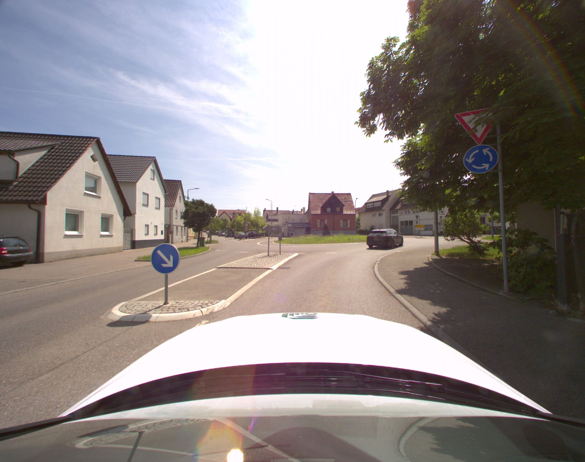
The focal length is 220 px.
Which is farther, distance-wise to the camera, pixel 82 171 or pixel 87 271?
pixel 82 171

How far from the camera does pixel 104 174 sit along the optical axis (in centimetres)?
1515

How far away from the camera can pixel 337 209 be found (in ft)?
152

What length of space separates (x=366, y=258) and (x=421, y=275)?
14.2 ft

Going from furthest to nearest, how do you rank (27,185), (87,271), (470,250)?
(27,185) > (470,250) > (87,271)

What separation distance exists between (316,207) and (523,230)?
42.9 metres

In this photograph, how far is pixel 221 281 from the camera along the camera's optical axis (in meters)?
6.46

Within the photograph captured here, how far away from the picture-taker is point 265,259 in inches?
425

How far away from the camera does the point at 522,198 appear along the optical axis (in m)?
4.81

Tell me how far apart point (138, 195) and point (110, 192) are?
4.36 metres

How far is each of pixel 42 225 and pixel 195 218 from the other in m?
9.25

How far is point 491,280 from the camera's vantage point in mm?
5245

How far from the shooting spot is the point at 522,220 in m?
7.89

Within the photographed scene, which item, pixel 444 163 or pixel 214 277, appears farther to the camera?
pixel 214 277

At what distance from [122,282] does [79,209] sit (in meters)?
10.3

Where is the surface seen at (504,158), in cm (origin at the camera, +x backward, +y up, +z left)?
(-490, 157, -466)

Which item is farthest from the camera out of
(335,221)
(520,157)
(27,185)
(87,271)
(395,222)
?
(395,222)

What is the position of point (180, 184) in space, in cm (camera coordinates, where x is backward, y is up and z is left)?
(-3162, 638, 1676)

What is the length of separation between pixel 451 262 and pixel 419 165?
4354 millimetres

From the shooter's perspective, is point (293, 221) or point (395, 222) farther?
point (293, 221)

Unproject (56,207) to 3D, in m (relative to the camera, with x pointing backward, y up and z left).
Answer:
(-11.60, 1.14, 12.71)

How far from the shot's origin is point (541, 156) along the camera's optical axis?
13.2 feet

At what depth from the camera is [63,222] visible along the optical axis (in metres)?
12.0
